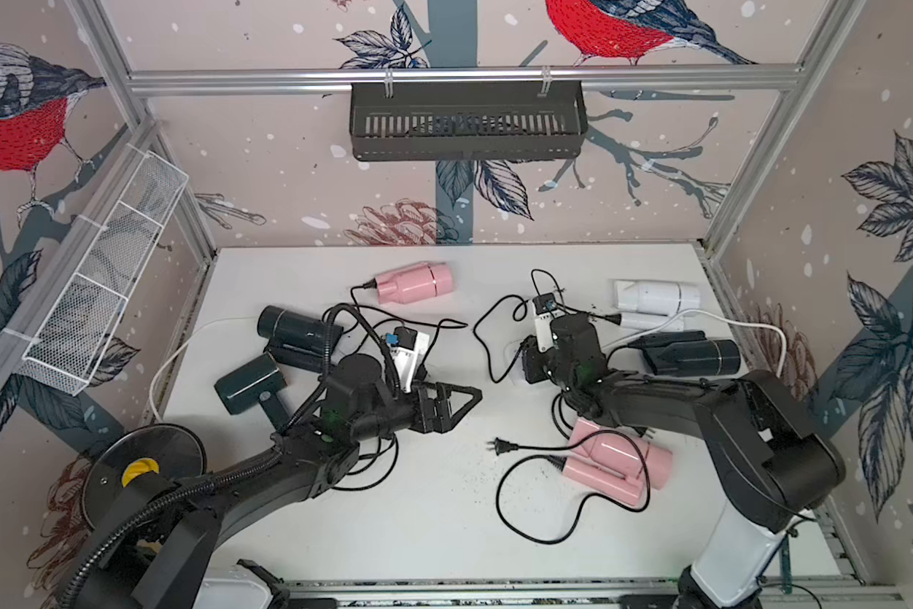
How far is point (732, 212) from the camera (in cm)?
118.2
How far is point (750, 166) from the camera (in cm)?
108.2
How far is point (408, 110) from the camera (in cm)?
95.9
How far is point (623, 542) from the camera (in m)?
0.838
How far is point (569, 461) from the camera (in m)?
0.883
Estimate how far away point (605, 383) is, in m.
0.728
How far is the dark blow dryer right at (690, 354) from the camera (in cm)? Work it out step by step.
Edges: (642, 354), (738, 354)
Actual size ≈ 17.0 cm
Size in pixels = 738 - 642 = 96 px
Focal length ≈ 530 px
Distance from the camera = focal length × actual size / size in pixels = 530 × 17.0 / 96 = 93.9 cm
